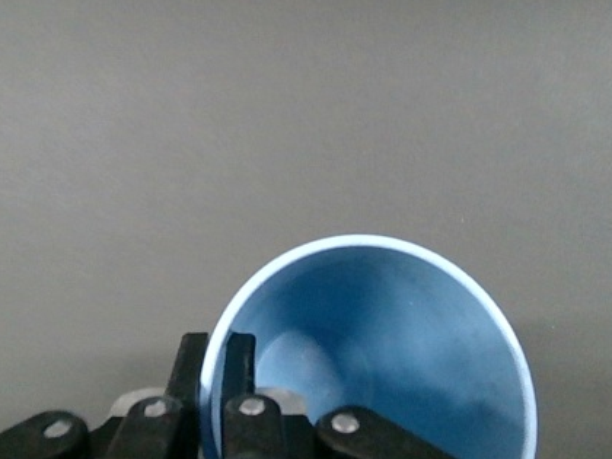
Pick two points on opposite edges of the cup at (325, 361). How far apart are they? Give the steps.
Real size ≈ 8.5 cm
Endpoints: (206, 359), (528, 366)
Apparent size = sqrt((528 - 206)^2 + (366 - 359)^2) = 322 px
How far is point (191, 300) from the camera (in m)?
0.37
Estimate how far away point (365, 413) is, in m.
0.11
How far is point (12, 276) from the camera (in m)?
0.39
